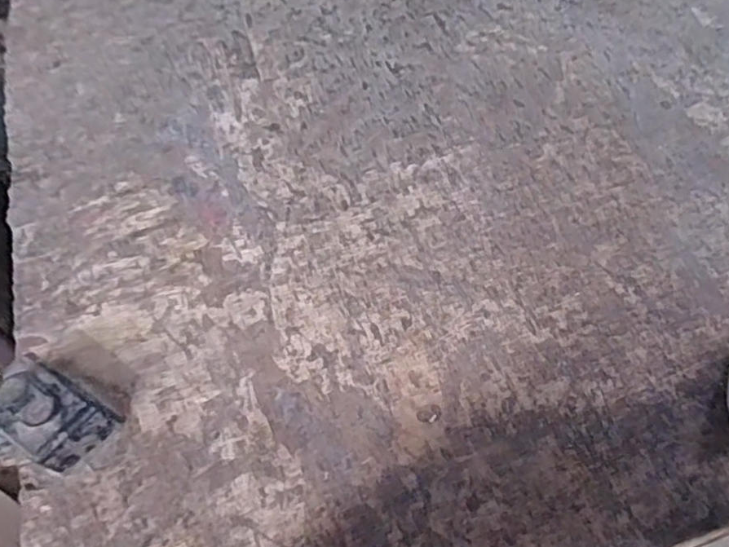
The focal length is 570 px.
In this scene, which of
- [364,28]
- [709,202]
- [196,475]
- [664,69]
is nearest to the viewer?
[196,475]

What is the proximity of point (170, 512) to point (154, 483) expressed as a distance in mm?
38

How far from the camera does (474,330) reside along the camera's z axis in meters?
0.688

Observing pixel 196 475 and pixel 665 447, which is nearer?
pixel 665 447

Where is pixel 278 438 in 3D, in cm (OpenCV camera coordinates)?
(-8.7, 18.3, 65.0)

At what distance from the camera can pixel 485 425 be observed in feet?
2.033

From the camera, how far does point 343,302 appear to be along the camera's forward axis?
0.736 metres

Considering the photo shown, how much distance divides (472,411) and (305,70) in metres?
0.640

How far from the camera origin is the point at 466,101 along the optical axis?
917 millimetres

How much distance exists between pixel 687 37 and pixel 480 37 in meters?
0.371

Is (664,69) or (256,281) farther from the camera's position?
(664,69)

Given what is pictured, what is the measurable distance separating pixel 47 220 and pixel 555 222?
682 millimetres

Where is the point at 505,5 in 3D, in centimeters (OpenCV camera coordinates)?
(26.3, -48.5, 105.2)

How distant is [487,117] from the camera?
0.893m

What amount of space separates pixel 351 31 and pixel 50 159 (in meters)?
0.498

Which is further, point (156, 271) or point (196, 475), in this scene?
point (156, 271)

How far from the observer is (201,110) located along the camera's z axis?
971mm

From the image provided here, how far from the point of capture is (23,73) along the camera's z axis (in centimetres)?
106.7

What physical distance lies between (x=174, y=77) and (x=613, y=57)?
2.357 ft

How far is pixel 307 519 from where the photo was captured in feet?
1.960

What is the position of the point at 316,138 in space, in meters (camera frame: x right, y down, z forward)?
(-0.059, -0.198, 0.906)

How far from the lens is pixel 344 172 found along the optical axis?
2.829 feet

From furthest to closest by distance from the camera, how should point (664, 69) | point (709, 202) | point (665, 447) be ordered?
point (664, 69) > point (709, 202) > point (665, 447)
